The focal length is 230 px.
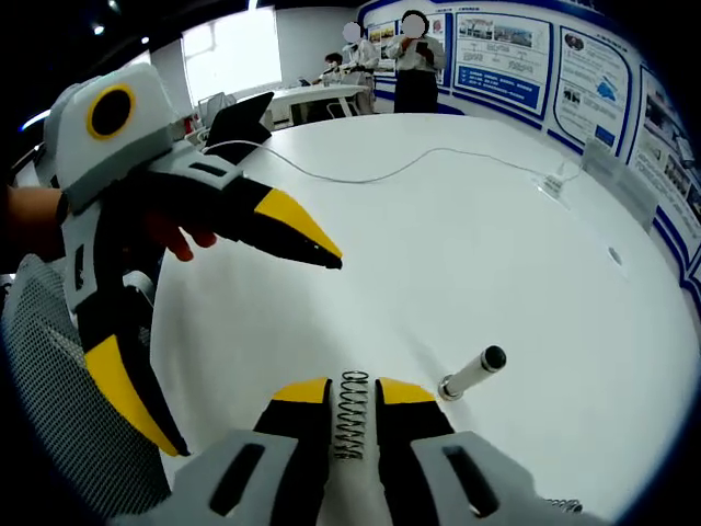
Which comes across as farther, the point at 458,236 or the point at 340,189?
the point at 340,189

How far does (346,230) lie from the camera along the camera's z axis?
0.706 ft

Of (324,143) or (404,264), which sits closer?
(404,264)

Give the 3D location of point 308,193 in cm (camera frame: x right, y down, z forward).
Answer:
(-5.6, -9.4, 26.5)

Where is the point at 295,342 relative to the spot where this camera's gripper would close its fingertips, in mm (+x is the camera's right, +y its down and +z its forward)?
(-43, -15, 19)

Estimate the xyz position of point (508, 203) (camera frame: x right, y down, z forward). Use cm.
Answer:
(20.8, -9.2, 25.3)

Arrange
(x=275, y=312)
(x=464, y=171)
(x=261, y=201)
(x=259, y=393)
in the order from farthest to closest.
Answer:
(x=464, y=171), (x=275, y=312), (x=259, y=393), (x=261, y=201)

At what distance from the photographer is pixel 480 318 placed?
0.492 feet

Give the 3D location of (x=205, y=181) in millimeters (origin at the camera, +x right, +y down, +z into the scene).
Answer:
(-75, -45, 92)

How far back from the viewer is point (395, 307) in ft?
0.525

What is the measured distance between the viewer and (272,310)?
16.0cm

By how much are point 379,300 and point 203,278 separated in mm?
160

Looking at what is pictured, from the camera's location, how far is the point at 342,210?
0.776ft

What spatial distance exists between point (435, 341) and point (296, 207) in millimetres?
117

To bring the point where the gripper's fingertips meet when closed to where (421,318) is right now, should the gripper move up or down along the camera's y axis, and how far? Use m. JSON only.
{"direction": "up", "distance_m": 0.029}

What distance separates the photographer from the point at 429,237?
207 millimetres

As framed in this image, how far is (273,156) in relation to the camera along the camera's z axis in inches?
14.42

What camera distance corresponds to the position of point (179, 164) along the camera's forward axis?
0.093 m

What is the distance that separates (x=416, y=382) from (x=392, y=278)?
0.265ft

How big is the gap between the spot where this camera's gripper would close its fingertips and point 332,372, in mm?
18

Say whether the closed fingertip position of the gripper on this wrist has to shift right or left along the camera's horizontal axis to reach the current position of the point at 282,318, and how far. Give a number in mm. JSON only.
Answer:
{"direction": "left", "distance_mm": 56}

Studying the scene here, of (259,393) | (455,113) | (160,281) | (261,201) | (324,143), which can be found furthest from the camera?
(455,113)

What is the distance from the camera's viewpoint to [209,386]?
120 millimetres

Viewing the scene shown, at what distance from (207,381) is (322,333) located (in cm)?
9.1

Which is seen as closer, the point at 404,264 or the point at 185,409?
the point at 185,409

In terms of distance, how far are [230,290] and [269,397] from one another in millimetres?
96

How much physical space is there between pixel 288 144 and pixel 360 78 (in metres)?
2.085
